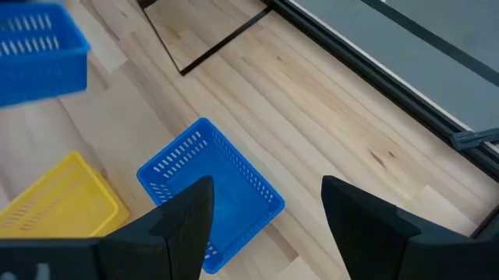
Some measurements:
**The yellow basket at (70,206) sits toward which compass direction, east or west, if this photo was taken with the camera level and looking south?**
East.

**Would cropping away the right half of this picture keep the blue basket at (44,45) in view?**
Yes.

